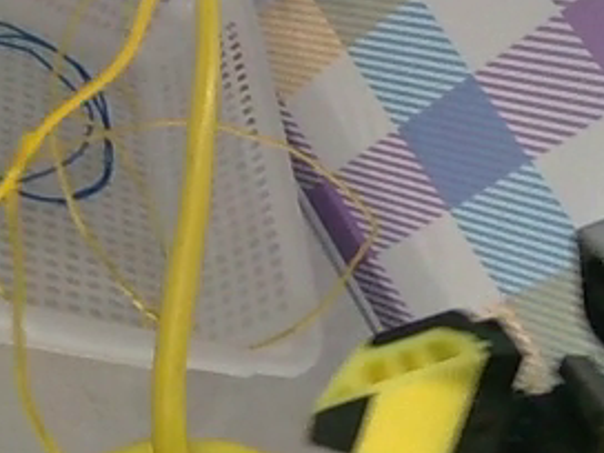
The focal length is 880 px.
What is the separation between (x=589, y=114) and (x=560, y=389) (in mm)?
453

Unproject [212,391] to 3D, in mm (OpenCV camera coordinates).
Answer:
(-63, 113, 608)

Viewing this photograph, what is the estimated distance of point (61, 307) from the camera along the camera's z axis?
543 millimetres

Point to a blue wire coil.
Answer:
(21, 98)

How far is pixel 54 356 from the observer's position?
530 mm

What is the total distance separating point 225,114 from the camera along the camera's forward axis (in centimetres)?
64.8

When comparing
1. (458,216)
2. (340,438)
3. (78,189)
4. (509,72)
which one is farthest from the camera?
(458,216)

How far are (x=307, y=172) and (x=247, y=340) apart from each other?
32.9cm

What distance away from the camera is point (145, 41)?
0.702 metres

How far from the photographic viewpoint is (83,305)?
1.824 ft

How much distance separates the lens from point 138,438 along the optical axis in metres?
0.552

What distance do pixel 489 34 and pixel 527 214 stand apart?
15.4cm

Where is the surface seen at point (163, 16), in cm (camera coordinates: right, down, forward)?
(-11.3, -17.1, 69.4)

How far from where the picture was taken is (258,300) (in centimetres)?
57.6

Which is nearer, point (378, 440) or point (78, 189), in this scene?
point (378, 440)

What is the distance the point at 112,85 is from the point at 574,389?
18.35 inches

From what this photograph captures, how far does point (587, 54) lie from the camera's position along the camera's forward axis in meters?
0.712

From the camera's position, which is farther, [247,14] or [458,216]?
[458,216]
